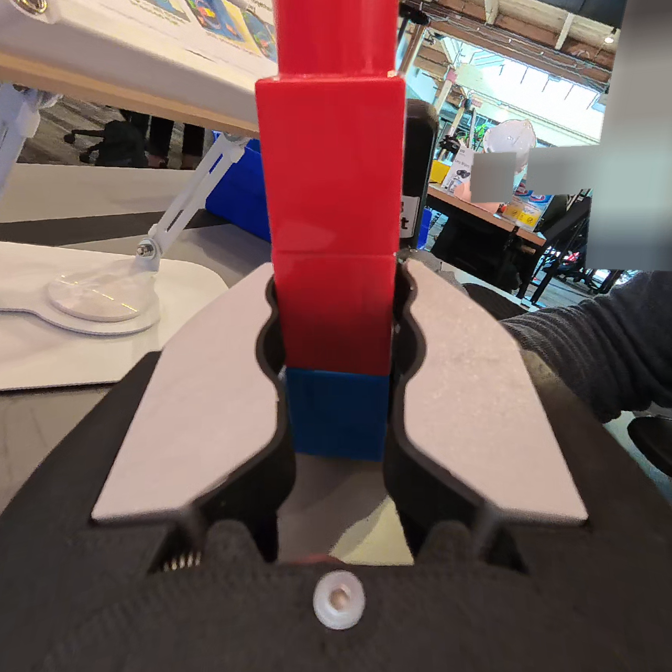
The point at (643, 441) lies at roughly 15 inches from the camera.
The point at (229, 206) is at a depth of 22 inches.
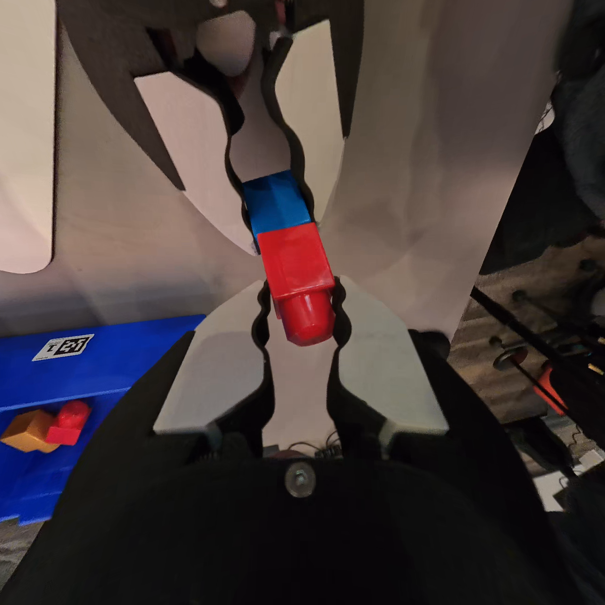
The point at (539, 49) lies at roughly 8 inches from the camera.
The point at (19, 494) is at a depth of 12 inches.
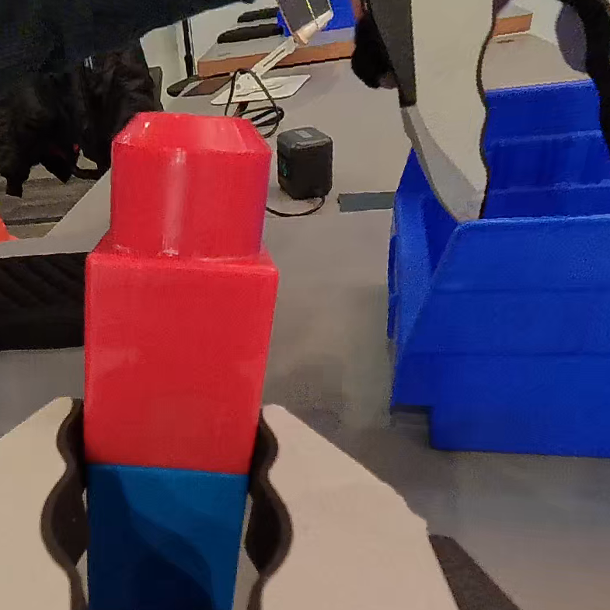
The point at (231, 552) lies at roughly 5 inches from the camera.
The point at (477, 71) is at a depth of 11 inches.
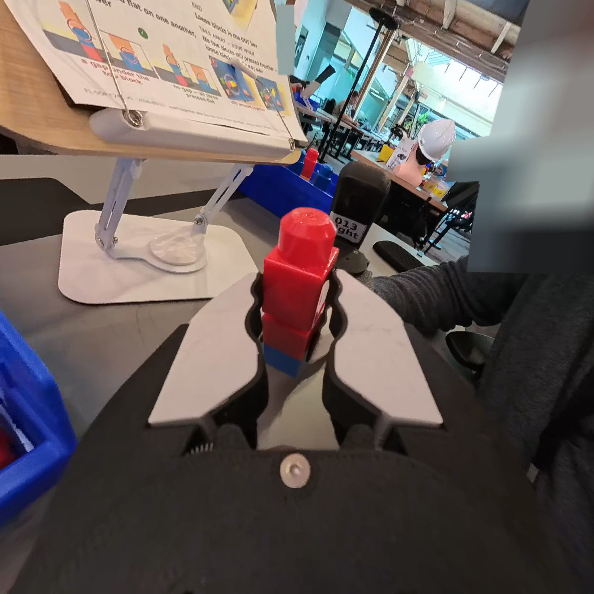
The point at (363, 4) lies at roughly 196 inches from the camera.
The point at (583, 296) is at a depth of 10 inches.
